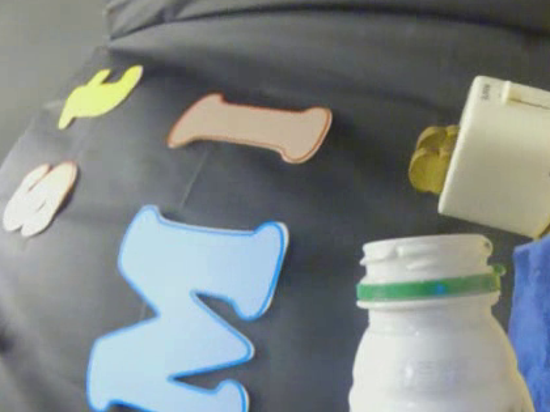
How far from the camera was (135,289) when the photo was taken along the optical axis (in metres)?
0.708

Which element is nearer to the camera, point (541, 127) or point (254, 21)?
point (541, 127)

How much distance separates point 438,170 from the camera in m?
0.553

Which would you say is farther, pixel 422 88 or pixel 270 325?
pixel 422 88

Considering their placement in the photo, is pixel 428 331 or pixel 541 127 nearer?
pixel 428 331

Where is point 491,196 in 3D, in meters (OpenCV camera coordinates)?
(0.288, -0.024, 0.516)

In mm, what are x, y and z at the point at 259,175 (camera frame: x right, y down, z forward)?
(-29, -61, 751)

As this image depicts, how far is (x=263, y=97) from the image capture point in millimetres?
858

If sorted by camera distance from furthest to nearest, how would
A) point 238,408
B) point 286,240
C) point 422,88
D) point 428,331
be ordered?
point 422,88 > point 286,240 > point 238,408 > point 428,331

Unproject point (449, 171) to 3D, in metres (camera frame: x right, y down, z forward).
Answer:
(0.226, -0.058, 0.525)

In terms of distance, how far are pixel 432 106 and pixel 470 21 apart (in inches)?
8.29

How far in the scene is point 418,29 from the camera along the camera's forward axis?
2.423 ft

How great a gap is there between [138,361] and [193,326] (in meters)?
0.126

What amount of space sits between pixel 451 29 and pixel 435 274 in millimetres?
729

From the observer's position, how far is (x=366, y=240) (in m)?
0.637

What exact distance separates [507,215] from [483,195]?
57mm

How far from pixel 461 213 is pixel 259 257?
1.050ft

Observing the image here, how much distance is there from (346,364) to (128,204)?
0.543 m

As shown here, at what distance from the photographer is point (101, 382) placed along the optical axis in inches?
25.44

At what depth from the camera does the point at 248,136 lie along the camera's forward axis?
809 mm

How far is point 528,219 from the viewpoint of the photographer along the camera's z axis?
51.7cm

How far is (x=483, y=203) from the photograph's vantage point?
21.13 inches

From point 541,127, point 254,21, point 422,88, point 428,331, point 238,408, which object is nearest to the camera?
point 428,331
